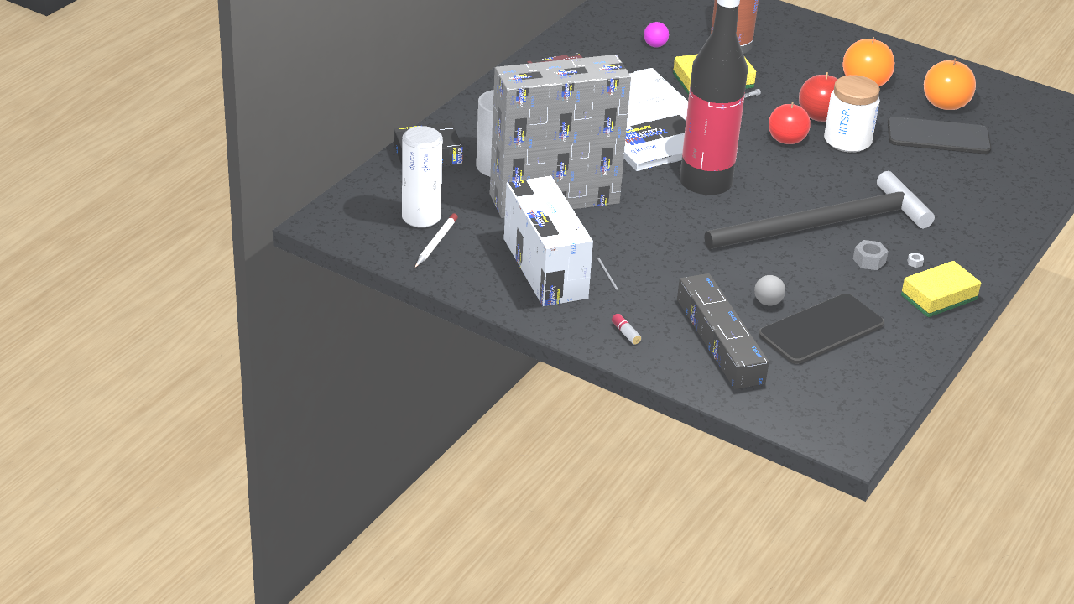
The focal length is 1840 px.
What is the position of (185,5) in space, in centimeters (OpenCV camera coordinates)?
(-88.1, -74.2, 460.3)

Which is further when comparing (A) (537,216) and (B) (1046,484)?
(B) (1046,484)

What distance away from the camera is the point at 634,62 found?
2.888m

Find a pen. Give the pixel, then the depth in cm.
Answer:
[437,238], 246.3 cm

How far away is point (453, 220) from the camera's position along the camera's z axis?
250.1 cm

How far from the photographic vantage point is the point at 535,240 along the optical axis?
2349 millimetres

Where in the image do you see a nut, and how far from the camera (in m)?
[915,260], 2.475 m

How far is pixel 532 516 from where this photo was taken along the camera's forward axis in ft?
10.482

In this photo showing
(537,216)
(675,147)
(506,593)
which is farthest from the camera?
(506,593)

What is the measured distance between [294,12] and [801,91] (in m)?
0.793

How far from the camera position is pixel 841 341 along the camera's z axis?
2.329 metres

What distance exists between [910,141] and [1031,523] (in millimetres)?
875

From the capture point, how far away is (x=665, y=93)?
2.791m

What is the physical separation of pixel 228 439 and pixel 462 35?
3.057 feet

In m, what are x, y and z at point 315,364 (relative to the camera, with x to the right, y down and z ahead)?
(-0.338, 0.095, 2.797)

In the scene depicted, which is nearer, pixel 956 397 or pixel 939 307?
pixel 939 307

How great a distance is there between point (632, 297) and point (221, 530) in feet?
3.495

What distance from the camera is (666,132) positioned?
2.700 metres

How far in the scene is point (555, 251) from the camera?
2321 mm
